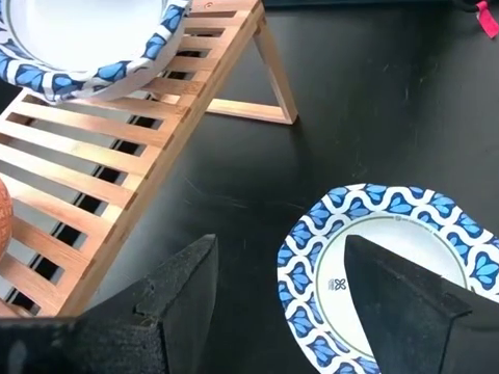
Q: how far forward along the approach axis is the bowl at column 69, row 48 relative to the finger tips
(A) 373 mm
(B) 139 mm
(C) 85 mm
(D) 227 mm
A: (D)
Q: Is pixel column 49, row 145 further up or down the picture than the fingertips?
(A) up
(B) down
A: (A)
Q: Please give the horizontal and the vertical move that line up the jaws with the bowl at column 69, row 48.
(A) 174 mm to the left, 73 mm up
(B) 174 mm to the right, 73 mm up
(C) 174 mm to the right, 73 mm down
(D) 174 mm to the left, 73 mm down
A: (A)
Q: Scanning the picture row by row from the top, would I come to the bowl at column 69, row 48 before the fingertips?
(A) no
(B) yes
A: (B)
